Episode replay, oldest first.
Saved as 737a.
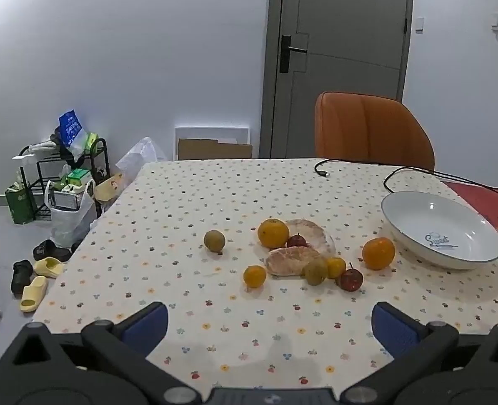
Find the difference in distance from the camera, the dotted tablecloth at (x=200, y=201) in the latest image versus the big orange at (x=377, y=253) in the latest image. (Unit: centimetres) The camera's distance to the dotted tablecloth at (x=200, y=201) in the latest image is greater than its distance to the big orange at (x=377, y=253) in the latest image by 16.5 cm.
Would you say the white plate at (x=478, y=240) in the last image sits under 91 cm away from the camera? yep
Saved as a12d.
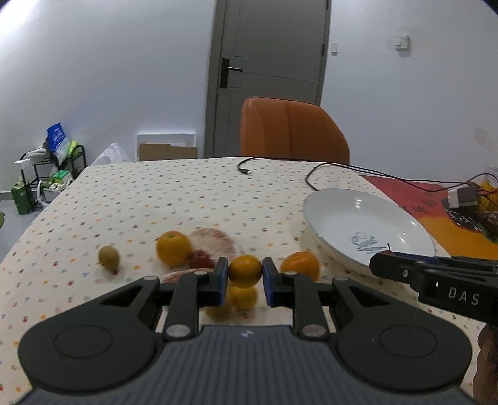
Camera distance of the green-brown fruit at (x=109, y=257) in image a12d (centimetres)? From where the picture was taken, the green-brown fruit at (x=109, y=257) in image a12d is about 20.8 cm away.
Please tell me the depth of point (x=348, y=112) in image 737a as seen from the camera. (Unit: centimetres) From where the picture was taken, point (x=348, y=112) in image 737a is about 82.4 cm away.
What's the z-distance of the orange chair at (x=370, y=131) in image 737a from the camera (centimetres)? From the look of it, the orange chair at (x=370, y=131) in image 737a is 88.1 cm from the camera.
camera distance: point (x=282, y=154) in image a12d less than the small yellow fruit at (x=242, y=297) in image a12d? nope
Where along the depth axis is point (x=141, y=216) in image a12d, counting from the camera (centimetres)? In camera coordinates, point (x=141, y=216) in image a12d has a depth of 31.3 cm.
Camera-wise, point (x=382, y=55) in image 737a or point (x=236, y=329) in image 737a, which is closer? Between point (x=382, y=55) in image 737a and point (x=236, y=329) in image 737a, the lens is nearest to point (x=236, y=329) in image 737a.
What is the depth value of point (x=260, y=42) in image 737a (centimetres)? The camera sees point (x=260, y=42) in image 737a at a depth of 163.8 cm.
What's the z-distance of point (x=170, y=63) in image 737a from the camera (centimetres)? The z-distance from the camera to point (x=170, y=63) in image 737a is 167.0 cm.
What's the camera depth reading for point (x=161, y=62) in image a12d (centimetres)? Point (x=161, y=62) in image a12d is at a depth of 131.4 cm.
